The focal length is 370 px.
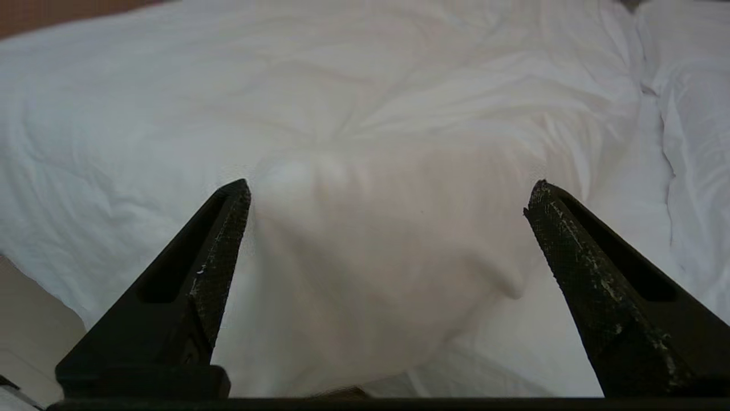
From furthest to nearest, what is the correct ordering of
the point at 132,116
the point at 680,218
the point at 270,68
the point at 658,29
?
1. the point at 658,29
2. the point at 270,68
3. the point at 132,116
4. the point at 680,218

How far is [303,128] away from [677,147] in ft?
2.340

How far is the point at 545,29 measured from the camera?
1196 millimetres

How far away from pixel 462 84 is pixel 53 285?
106.4 cm

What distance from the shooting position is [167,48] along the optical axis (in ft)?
3.215

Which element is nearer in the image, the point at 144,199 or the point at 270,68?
the point at 144,199

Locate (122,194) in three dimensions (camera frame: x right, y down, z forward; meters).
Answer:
(-0.437, -0.018, 0.658)

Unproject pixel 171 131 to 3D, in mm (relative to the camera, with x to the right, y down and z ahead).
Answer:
(-371, -139, 699)

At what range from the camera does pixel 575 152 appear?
591 millimetres

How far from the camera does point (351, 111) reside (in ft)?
2.557

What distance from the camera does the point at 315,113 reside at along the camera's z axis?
766mm

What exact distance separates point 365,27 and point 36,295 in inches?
51.11

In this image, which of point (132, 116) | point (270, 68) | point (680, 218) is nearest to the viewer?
point (680, 218)

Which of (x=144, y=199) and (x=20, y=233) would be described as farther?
(x=20, y=233)

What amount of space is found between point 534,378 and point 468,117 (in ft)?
1.543

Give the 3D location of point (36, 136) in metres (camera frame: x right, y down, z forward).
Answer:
(-0.665, -0.136, 0.741)

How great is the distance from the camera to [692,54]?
1027mm

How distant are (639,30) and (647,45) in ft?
0.629

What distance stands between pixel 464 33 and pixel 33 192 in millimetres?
1185

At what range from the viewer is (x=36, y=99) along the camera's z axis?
77.6 centimetres

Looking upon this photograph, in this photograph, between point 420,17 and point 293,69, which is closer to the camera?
point 293,69

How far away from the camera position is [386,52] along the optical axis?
103.9 centimetres

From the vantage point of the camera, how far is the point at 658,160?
2.207 ft
